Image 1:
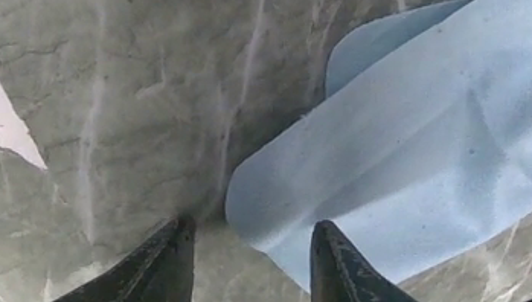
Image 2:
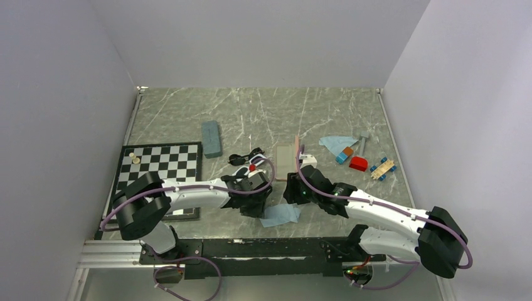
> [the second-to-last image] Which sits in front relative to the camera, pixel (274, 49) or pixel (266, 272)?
Pixel (274, 49)
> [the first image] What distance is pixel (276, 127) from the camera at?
~14.3 cm
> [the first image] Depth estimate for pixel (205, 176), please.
~14.5 cm
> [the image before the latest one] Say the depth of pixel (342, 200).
~15.3 cm
